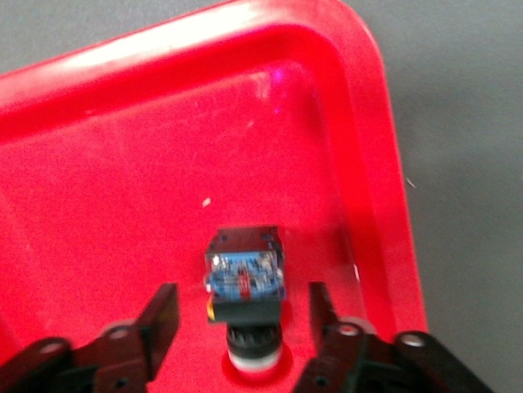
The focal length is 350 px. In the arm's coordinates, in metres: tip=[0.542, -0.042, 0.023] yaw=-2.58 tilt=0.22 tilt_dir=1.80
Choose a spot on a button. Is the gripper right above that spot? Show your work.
Button: at (245, 273)
Going straight down, the gripper lands at: (244, 313)
Offset right in the image: about 0.002 m
Offset up in the image: about 0.025 m
Image right, in the arm's axes = (cos(yaw), sin(yaw)) = (cos(-2.58), sin(-2.58)) = (-0.846, -0.533)
Image up, in the arm's axes = (-sin(yaw), cos(yaw)) = (0.533, -0.846)
Move = offset right * image right + offset up * image up = 0.002 * (-0.846, -0.533) + 0.025 * (0.533, -0.846) = (0.012, -0.022) m
Target = tip + move = (0.542, -0.042) + (0.012, -0.022) = (0.554, -0.064) m
Distance to move = sqrt(0.012^2 + (-0.022)^2) = 0.025 m
Lined up (within 0.02 m)? 0.025 >= 0.02, so no
